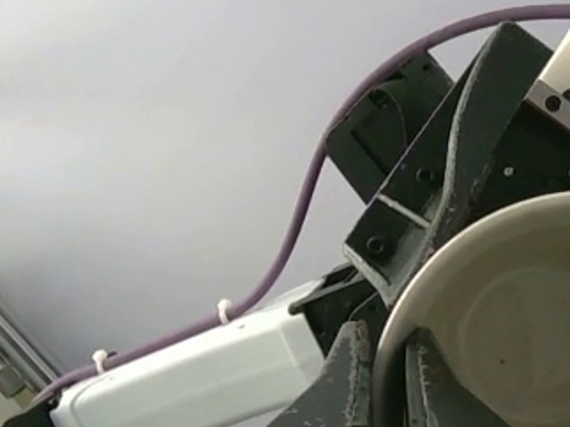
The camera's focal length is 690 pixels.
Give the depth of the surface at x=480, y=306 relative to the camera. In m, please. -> About 0.169 m from the camera.
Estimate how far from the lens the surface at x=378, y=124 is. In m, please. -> 0.324 m.
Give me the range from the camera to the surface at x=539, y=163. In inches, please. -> Maybe 10.0 in.
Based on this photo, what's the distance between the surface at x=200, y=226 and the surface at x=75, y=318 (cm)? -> Close to 20.6 cm.
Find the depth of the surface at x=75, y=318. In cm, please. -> Close to 85.1 cm.
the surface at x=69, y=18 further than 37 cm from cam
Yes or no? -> Yes
